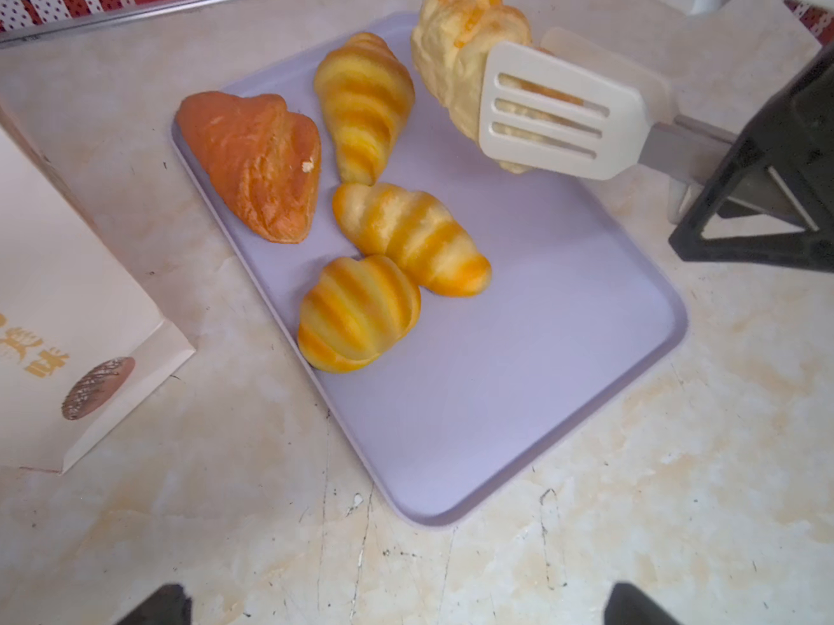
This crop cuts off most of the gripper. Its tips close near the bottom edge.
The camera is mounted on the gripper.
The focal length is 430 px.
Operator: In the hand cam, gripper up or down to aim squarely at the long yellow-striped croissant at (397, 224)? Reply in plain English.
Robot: To point straight at the long yellow-striped croissant at (397, 224), the robot's hand shifts in its camera picture up.
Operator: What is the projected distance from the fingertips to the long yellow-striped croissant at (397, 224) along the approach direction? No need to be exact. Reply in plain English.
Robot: The long yellow-striped croissant at (397, 224) lies ahead of the gripper tips, along the gripper axis, by 26 centimeters.
